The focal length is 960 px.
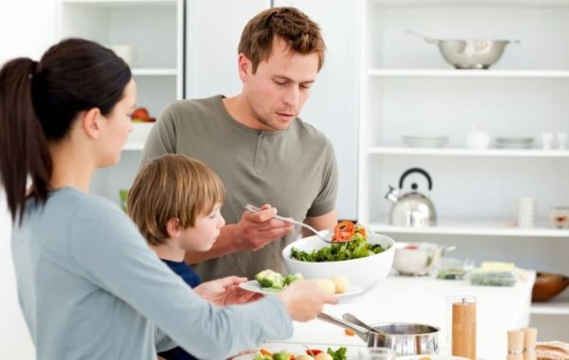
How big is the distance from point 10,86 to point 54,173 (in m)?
0.15

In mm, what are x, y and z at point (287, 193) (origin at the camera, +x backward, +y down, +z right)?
(-2584, 35, 7)

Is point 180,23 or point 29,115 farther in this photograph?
point 180,23

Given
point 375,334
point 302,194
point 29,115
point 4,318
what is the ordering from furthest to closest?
1. point 4,318
2. point 302,194
3. point 375,334
4. point 29,115

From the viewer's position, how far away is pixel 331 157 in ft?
8.84

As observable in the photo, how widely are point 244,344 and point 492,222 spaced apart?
3213 mm

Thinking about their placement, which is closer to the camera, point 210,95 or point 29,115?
point 29,115

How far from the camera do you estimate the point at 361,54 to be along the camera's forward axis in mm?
4359

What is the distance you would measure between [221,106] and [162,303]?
125cm

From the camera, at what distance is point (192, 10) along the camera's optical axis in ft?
14.9

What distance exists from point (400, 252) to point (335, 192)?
3.45 ft

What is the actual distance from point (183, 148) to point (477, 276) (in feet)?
4.69

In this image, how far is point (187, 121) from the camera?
102 inches

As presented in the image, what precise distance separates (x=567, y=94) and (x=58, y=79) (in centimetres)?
362

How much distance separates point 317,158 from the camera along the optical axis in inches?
104

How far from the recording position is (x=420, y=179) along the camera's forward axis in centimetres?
481

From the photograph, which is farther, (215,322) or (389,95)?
(389,95)

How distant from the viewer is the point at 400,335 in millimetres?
1890

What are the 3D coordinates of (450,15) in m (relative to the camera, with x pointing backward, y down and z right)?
(-4.74, -0.81, 0.82)

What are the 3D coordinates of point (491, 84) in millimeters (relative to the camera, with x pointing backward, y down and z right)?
(-4719, -471, 1015)

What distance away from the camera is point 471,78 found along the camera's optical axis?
473 centimetres

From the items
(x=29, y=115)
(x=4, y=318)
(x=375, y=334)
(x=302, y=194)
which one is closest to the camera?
(x=29, y=115)

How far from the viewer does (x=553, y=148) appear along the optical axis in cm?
466
